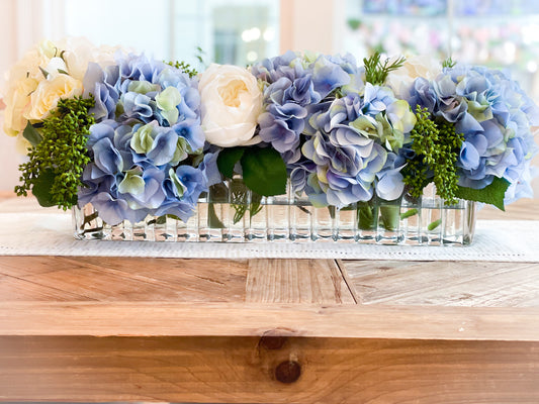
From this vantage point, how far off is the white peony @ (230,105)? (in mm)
932 mm
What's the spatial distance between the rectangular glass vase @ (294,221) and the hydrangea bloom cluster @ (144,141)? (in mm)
191 mm
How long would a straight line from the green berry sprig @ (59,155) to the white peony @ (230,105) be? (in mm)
171 mm
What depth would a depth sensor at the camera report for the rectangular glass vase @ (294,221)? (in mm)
1005 mm
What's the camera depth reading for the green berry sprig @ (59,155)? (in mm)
911 mm
